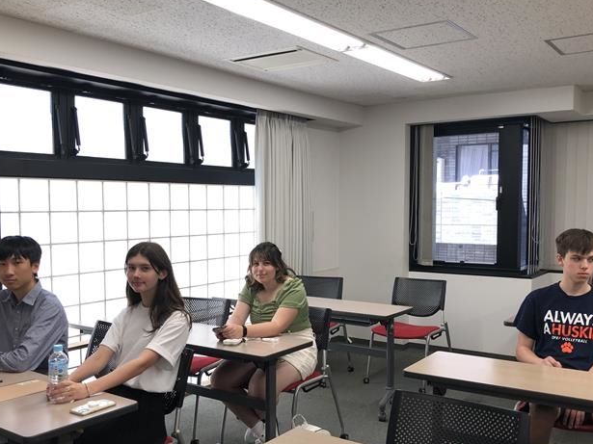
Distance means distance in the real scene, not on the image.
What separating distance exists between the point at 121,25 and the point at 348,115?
3.24 metres

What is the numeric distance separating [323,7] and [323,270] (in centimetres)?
378

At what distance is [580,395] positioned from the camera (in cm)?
232

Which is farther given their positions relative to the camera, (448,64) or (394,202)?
(394,202)

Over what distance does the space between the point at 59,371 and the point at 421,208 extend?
4.89 meters

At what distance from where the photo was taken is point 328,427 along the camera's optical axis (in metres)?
4.09

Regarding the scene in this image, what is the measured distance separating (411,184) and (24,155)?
411cm

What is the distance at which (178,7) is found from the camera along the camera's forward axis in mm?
3234

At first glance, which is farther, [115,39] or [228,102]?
[228,102]

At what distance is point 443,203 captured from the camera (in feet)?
21.1

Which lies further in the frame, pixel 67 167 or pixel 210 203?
pixel 210 203

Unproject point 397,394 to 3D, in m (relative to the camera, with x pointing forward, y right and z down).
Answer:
(2.06, 0.36, 0.62)

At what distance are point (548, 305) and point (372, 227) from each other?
374cm

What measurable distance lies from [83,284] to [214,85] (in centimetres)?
187

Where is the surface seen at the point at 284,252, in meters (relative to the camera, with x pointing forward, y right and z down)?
(5.76, -0.11, 0.31)

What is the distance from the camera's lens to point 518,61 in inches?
178

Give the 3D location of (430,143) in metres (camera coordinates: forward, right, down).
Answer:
(6.52, 1.48, -0.87)

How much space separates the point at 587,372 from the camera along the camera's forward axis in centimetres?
265

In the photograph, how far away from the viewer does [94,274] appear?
4.29 meters

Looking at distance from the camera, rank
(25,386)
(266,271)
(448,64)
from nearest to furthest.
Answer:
(25,386) < (266,271) < (448,64)

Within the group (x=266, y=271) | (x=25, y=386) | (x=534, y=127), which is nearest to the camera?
(x=25, y=386)

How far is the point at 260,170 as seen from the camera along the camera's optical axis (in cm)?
548

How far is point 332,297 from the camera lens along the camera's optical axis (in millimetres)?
5231
